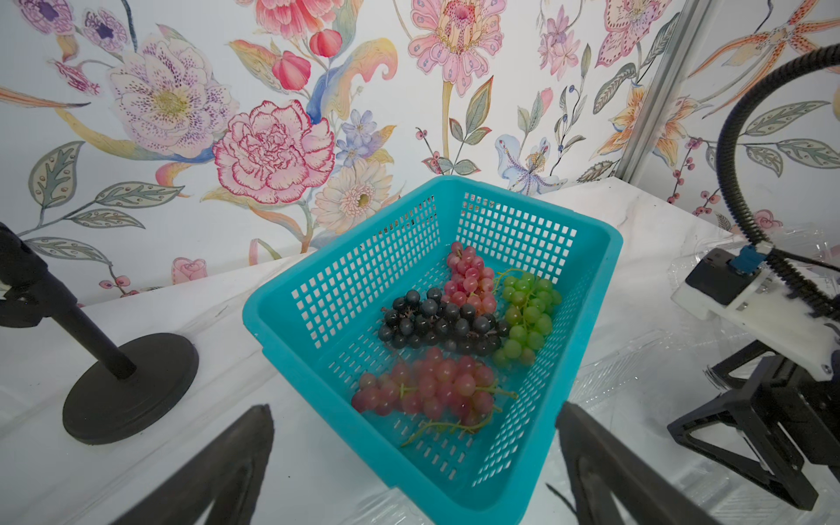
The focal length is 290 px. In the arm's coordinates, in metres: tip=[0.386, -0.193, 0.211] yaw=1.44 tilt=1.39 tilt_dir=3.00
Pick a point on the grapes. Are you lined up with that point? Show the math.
Grapes: at (454, 327)
Spot straight below the gripper: (415, 516)
Error right in the image ~ 0.046 m
Error up in the image ~ 0.175 m
Image right, in the arm's axes = (cos(yaw), sin(yaw)) = (cos(1.44), sin(1.44)) = (0.130, 0.991)
Image up, in the arm's axes = (-sin(yaw), cos(yaw)) = (-0.991, 0.130)
Move = error right * image right + error up * image up = 0.046 * (0.130, 0.991) + 0.175 * (-0.991, 0.130) = (-0.167, 0.068) m
Goal = tip + move = (0.386, -0.193) + (-0.167, 0.068) = (0.219, -0.125) m
Distance to move = sqrt((-0.167)**2 + 0.068**2) = 0.180 m
Lined up (within 0.02 m)? 0.180 >= 0.02, so no
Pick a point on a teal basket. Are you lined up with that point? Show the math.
Teal basket: at (363, 272)
Spot straight below the gripper: (415, 516)
Error right in the image ~ -0.063 m
Error up in the image ~ 0.233 m
Image right, in the arm's axes = (cos(yaw), sin(yaw)) = (cos(1.44), sin(1.44)) = (0.130, 0.991)
Image up, in the arm's axes = (-sin(yaw), cos(yaw)) = (-0.991, 0.130)
Move = error right * image right + error up * image up = -0.063 * (0.130, 0.991) + 0.233 * (-0.991, 0.130) = (-0.239, -0.032) m
Goal = tip + move = (0.386, -0.193) + (-0.239, -0.032) = (0.147, -0.225) m
Distance to move = sqrt((-0.239)**2 + (-0.032)**2) = 0.241 m
Lined up (within 0.02 m)? 0.241 >= 0.02, so no
